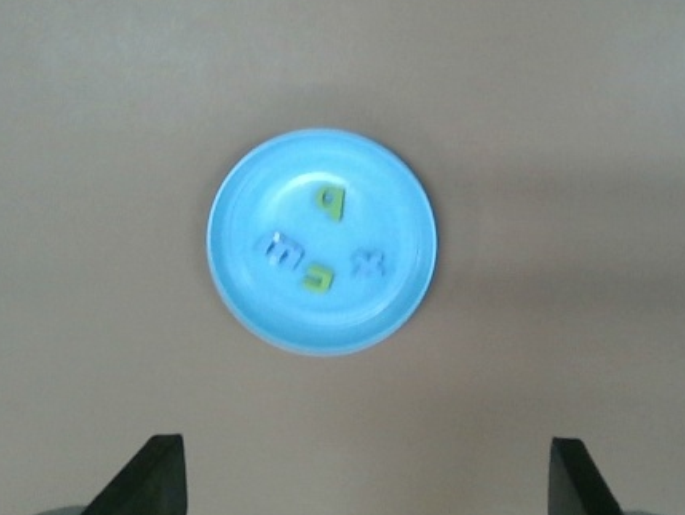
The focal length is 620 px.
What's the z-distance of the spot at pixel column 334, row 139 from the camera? 53.0 centimetres
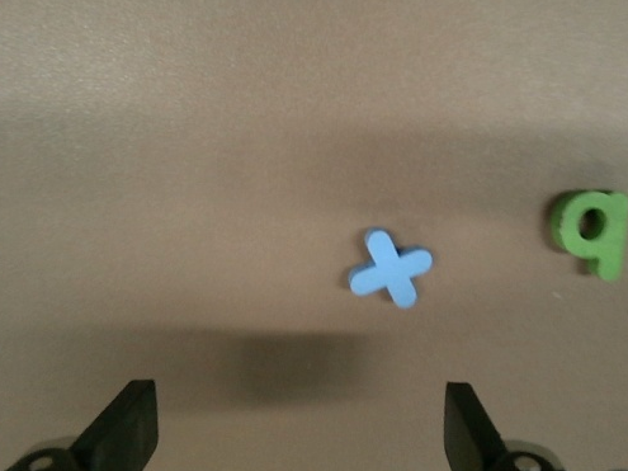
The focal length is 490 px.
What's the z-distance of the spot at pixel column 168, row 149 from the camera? 16.8 centimetres
